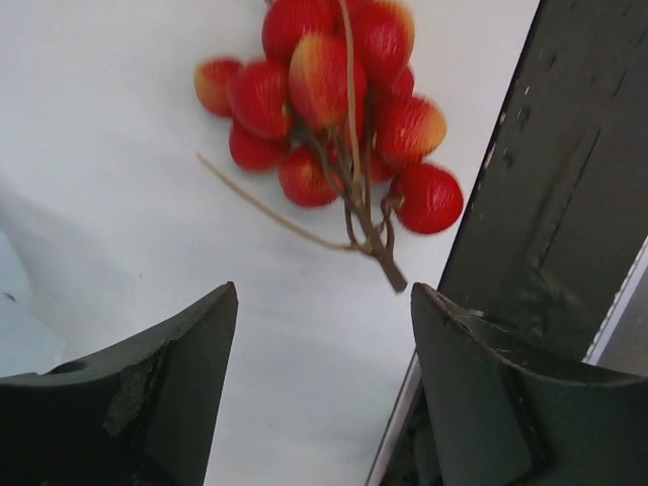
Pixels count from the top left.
Input: what is distance of the spot at pixel (322, 226) to the camera
(in centimeters) Reply in plain English.
Output: Its depth is about 27.6cm.
Input: Estimate the distance between the camera and the grapes at (334, 101). (in centimeters) Reply in plain English.
Output: 17.9cm, roughly.
Input: Taking 50cm as the threshold, is the spot at pixel (165, 197) beyond it from the camera? Return a boolean.
Output: False
